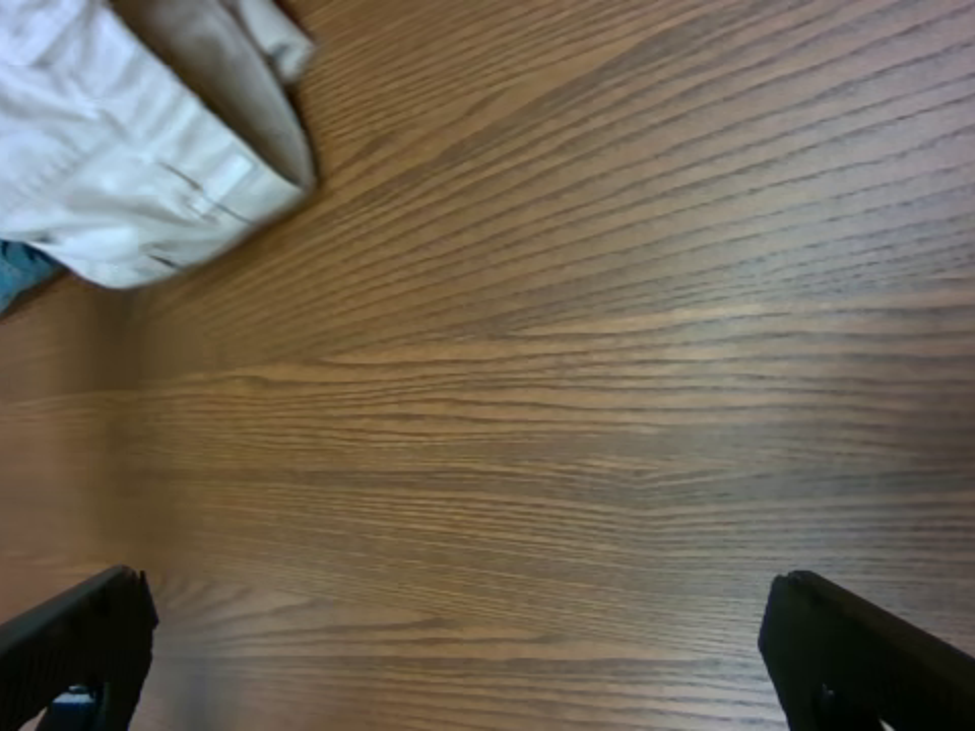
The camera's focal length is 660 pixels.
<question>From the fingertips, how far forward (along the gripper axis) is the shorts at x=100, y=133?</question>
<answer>approximately 28.9 cm</answer>
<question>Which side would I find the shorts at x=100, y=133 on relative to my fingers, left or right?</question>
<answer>left</answer>
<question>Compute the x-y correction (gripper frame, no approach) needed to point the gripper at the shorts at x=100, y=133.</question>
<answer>left: 18.9 cm and up: 3.8 cm</answer>
